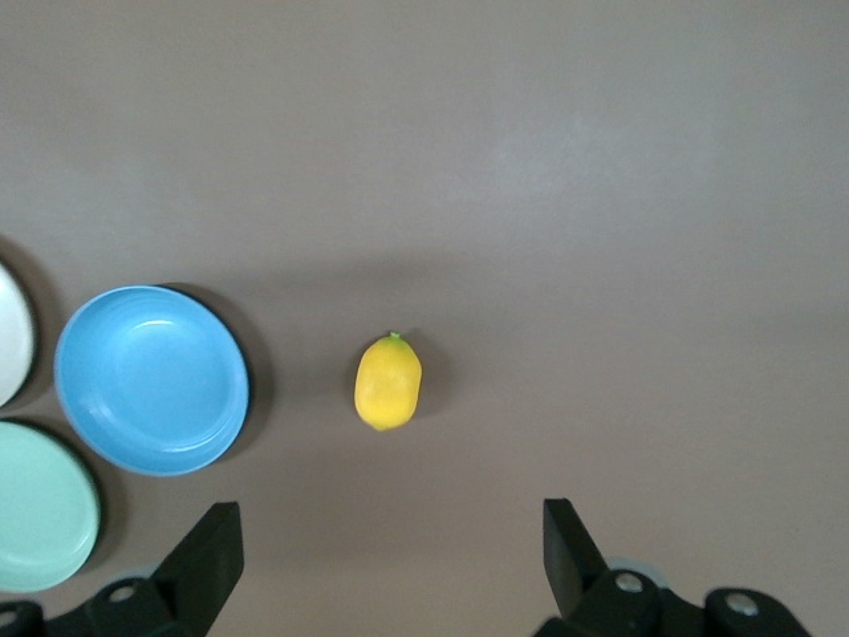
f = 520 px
> If you rescaled a life-size picture of the lemon to the real size of the blue plate at pixel <151, 372>, would it get bigger?
yes
> If air were blown at the blue plate at pixel <151, 372> from the photo's middle outward, which way would the blue plate at pixel <151, 372> be pushed, right or left?
left
> From one position equally far from both, which of the blue plate at pixel <151, 372> or the lemon would still fit entirely in the frame at a tighter zoom?
the lemon
